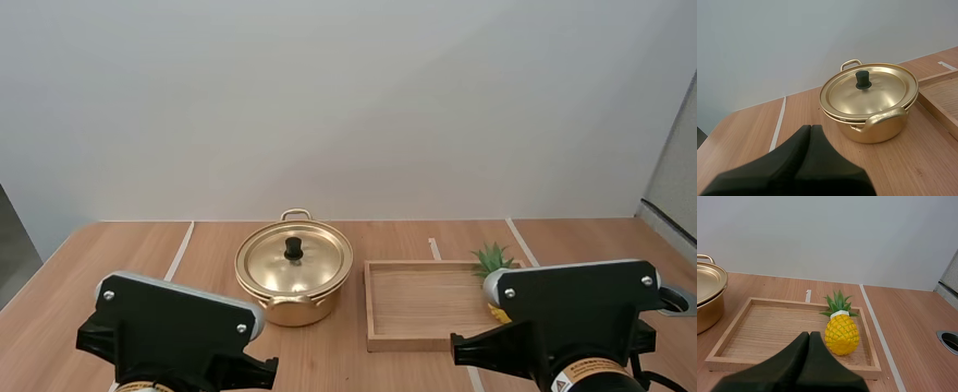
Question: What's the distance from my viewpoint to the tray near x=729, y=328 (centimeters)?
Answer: It's roughly 27.3 centimeters from the lens.

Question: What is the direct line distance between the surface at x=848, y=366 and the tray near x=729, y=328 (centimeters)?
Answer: About 21.2 centimeters apart.

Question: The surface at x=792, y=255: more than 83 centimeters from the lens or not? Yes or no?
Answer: no

